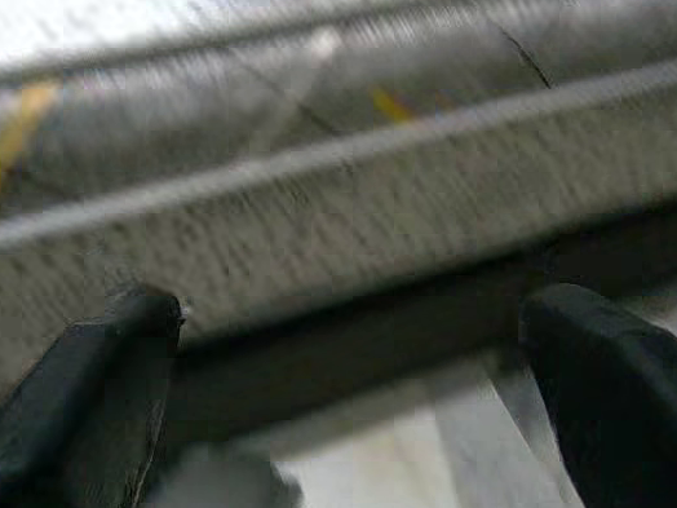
The 3D distance between the spot at <508, 145> and the spot at <364, 454> comes to 14.5 inches.
The estimated depth of the spot at <508, 145> from the camera is 13.9 inches.
The nearer to the camera, of the spot at <154, 203> and the spot at <547, 299>, is the spot at <547, 299>.
The depth at the spot at <321, 115> is 11.4 inches.
The vector from the spot at <154, 203> to the spot at <547, 299> has a length of 8.9 inches.
